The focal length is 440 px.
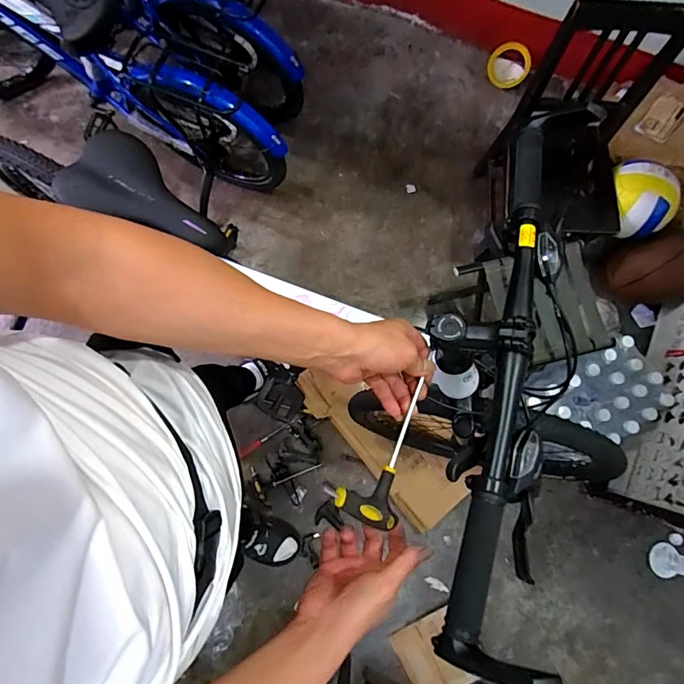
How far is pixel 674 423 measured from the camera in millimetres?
1164

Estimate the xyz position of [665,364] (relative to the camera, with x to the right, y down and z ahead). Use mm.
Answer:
(934, 62, 1273)

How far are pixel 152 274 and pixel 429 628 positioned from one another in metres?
1.353

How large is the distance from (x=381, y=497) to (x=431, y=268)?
108.5 centimetres

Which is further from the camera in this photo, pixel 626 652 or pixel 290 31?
pixel 290 31

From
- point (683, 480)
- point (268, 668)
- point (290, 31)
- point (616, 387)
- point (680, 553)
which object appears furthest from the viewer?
point (290, 31)

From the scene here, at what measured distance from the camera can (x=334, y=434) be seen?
1348 millimetres

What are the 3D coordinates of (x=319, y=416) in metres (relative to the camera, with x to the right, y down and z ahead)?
(-0.068, 0.225, 1.343)

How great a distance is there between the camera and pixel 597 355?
1.188 metres

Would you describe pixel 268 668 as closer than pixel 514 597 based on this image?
Yes

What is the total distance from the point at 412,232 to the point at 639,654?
141.2cm

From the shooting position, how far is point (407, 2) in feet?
4.946

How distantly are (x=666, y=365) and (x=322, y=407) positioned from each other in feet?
3.297

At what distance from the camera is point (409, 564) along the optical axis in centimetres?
46.5

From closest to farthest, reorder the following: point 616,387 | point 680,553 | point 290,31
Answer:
point 616,387
point 680,553
point 290,31

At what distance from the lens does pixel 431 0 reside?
146.8 cm

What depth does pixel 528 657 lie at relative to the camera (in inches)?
49.81

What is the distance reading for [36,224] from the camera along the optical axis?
272 millimetres

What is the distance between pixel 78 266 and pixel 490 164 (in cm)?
135.1

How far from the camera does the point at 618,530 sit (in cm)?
133.8

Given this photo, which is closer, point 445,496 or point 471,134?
point 445,496

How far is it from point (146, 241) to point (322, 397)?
1045mm

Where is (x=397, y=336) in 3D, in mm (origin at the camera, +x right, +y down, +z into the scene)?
(58, -7, 457)
